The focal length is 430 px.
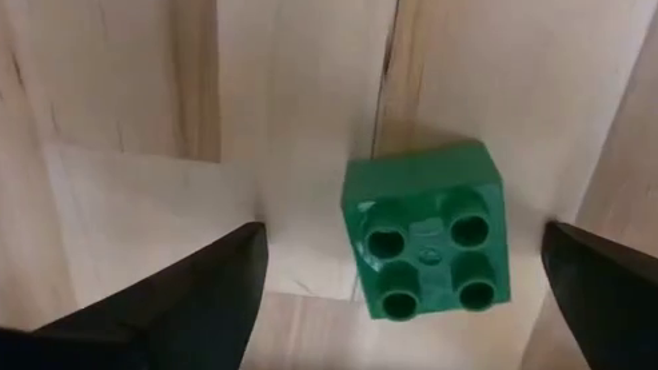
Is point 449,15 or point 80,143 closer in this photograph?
point 449,15

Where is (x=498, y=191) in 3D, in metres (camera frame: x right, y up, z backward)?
(0.033, -0.001, -0.082)

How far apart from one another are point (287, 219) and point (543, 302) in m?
0.07

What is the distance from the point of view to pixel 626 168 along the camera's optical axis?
0.09m

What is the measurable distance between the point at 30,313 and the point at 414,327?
0.11 metres

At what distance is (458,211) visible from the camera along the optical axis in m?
0.08

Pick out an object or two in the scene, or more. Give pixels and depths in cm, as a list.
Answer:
- green four-stud plastic block (429, 230): 8.5 cm

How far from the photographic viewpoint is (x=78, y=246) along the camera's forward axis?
121 millimetres

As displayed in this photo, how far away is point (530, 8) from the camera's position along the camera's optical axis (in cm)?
7.9

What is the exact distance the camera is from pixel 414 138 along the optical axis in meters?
0.10

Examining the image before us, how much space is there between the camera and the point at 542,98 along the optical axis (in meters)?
0.09

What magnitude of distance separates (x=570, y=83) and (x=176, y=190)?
0.09m

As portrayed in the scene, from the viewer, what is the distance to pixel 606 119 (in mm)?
87

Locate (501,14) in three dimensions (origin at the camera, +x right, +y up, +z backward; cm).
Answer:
(3.4, 3.3, -8.1)

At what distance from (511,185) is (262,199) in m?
0.06

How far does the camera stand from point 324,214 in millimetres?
107

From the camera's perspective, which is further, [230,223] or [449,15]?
[230,223]
